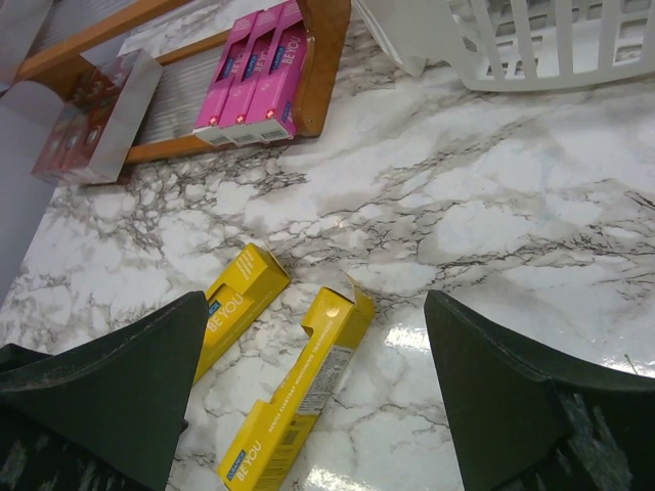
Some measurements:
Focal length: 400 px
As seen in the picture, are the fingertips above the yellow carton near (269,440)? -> Yes
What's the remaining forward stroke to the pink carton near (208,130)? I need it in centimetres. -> Around 27.9 cm
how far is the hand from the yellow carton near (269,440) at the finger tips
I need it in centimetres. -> Around 17.3 cm
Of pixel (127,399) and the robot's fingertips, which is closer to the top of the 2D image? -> The robot's fingertips
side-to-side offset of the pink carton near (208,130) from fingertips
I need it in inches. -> Left 4.6 in
